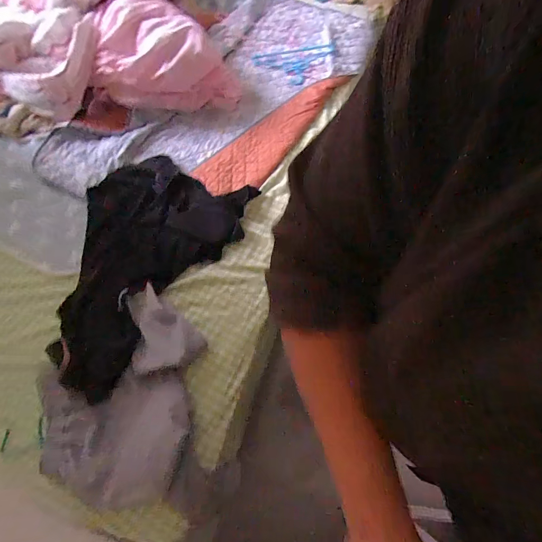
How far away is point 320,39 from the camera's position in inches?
44.41

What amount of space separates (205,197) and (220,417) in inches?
21.59

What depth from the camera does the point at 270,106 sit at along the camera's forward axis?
102.1cm

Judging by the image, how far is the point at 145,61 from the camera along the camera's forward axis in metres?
0.858

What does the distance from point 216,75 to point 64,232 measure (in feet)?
2.022

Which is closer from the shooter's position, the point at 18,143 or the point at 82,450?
the point at 82,450

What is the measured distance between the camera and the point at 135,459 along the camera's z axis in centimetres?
66.0

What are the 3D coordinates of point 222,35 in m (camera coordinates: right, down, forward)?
(-0.169, -0.815, 1.119)

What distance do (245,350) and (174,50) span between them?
0.806 metres

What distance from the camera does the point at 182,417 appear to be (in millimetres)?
676

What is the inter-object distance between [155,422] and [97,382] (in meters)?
0.152

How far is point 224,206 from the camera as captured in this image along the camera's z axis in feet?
2.897

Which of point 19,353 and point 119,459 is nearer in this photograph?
point 119,459

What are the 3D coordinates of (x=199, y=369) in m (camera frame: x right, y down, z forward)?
(-0.158, 0.219, 0.719)

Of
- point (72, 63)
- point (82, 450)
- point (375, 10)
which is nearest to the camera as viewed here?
point (82, 450)

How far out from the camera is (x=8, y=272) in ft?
2.717

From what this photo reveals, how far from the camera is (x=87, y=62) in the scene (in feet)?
2.866

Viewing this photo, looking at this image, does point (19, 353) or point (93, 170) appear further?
point (93, 170)

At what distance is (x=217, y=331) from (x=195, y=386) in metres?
0.127

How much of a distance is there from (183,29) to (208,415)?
3.188ft

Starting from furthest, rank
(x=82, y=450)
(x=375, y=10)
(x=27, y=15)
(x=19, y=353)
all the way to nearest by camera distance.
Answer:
(x=375, y=10) > (x=27, y=15) > (x=19, y=353) > (x=82, y=450)

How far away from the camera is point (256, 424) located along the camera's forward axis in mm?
715

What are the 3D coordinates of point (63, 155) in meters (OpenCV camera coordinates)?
(-0.609, -0.338, 0.952)
